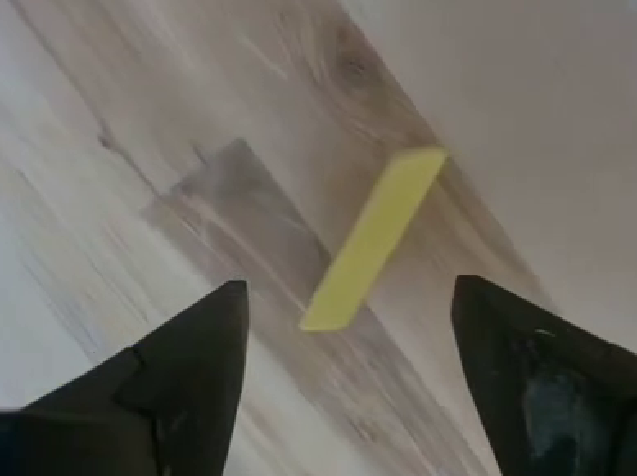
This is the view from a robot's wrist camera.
Q: Still short of the yellow block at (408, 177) after the jaws advance 2 inches straight ahead? (yes/no)
A: No.
Q: The yellow block: left or right of the hand?
A: right
